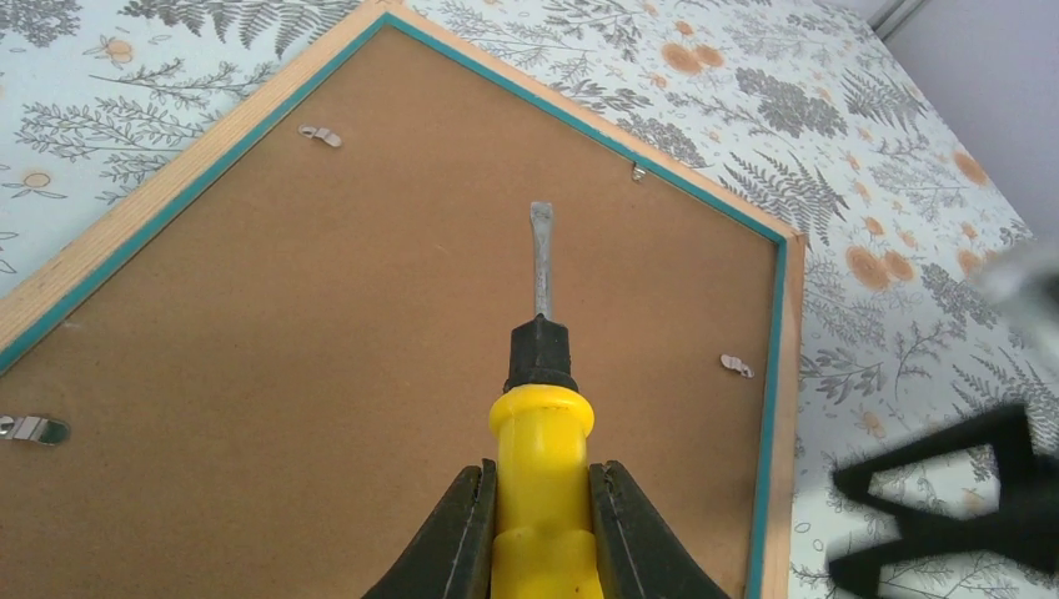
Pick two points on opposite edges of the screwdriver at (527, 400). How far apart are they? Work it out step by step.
Real size ≈ 1.6 cm
Opposite edges: (496, 401), (584, 400)
Apparent size = √((584 - 496)² + (401 - 400)²) = 88 px
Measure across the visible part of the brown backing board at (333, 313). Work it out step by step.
Real size ≈ 35.8 cm
Opposite edges: (74, 313), (771, 313)
Apparent size = 771 - 74 = 697 px
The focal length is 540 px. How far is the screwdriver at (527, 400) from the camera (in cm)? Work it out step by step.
Depth = focal length · real size / apparent size = 540 · 1.6 / 88 = 9.8 cm
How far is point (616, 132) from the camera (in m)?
0.371
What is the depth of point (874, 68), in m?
0.632
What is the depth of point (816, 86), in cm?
55.1
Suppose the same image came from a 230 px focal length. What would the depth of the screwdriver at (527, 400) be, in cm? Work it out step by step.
Depth = focal length · real size / apparent size = 230 · 1.6 / 88 = 4.2 cm
